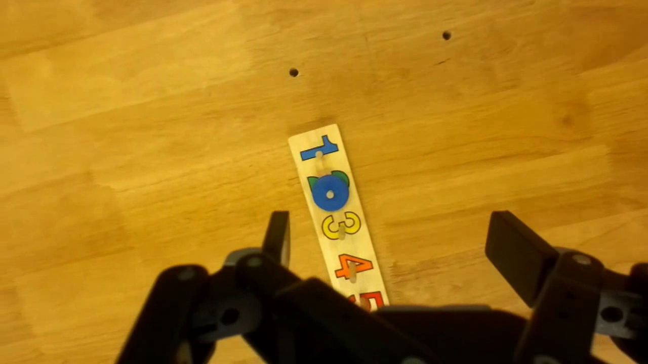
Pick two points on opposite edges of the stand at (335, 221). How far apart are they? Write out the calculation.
Real span ≈ 5.5 cm
Edges: (314, 228), (363, 213)
Span in the image = √((363 − 314)² + (228 − 213)²) = 51 px
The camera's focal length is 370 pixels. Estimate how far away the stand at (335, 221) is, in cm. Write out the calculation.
Depth = focal length × real span / span in the image = 370 × 5.5 / 51 = 39.9 cm
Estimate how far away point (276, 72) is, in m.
0.382
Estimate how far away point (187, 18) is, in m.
0.380
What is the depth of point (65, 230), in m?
0.417
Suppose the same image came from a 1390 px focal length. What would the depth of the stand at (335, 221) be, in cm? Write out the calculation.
Depth = focal length × real span / span in the image = 1390 × 5.5 / 51 = 149.9 cm
